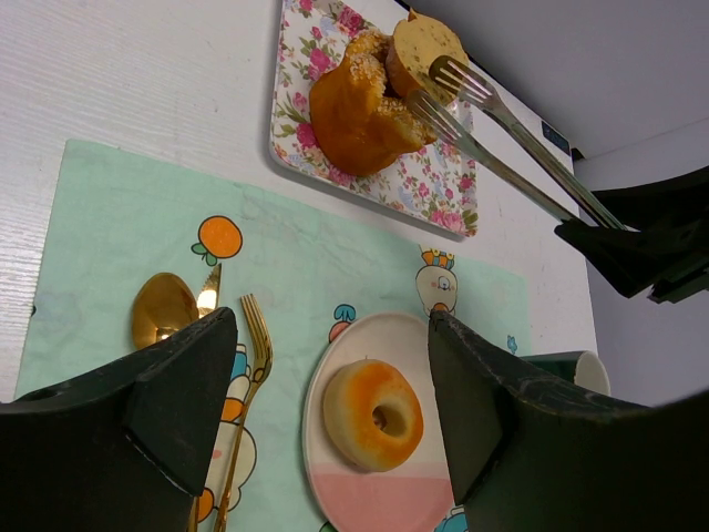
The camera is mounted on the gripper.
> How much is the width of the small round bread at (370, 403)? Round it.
8 cm
